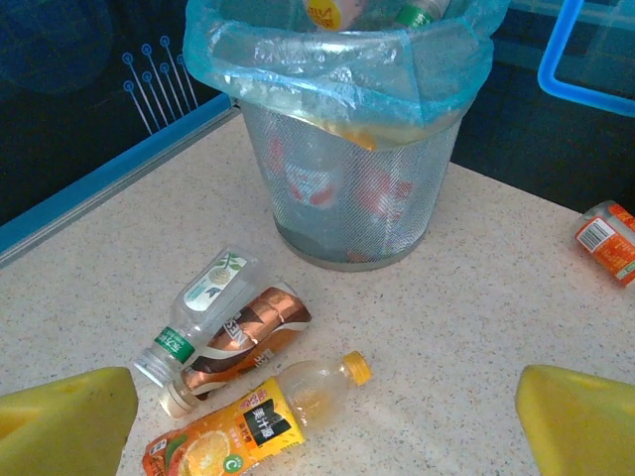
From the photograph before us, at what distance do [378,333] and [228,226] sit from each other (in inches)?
10.08

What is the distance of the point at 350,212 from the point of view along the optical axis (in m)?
0.405

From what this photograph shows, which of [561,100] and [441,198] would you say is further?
[441,198]

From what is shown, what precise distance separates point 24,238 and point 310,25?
1.724ft

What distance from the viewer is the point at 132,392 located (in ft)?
0.306

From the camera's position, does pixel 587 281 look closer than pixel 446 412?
No

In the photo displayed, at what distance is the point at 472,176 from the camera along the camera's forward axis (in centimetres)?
57.8

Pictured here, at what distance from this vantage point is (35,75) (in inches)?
21.13

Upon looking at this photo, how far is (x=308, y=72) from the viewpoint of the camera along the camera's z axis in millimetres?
273

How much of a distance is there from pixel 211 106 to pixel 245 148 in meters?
0.204

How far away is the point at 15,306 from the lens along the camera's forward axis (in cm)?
47.9

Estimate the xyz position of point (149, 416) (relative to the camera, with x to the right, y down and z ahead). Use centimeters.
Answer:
(-16.9, 17.4, 38.3)

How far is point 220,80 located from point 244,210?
0.284 m

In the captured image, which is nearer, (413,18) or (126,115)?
(413,18)

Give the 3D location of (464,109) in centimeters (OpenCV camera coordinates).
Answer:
(12.3, -11.1, 32.5)

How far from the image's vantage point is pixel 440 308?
440mm

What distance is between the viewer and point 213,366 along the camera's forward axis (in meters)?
0.370

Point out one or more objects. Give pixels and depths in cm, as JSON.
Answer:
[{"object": "brown bottle", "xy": [249, 332], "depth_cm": 37.4}, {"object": "orange juice bottle", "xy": [249, 421], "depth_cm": 31.9}, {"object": "green-capped bottle", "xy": [203, 298], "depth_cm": 40.0}]
